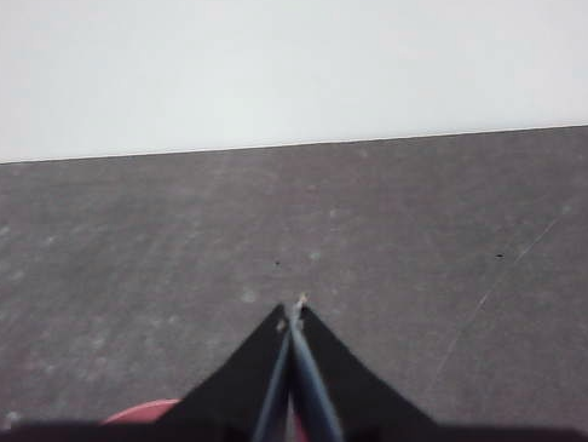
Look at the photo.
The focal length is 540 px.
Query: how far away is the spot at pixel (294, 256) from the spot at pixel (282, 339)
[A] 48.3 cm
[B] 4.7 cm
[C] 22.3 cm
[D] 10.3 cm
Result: A
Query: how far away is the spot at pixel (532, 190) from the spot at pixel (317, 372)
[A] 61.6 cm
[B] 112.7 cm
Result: A
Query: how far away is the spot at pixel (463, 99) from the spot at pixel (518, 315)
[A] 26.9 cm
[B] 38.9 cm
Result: B
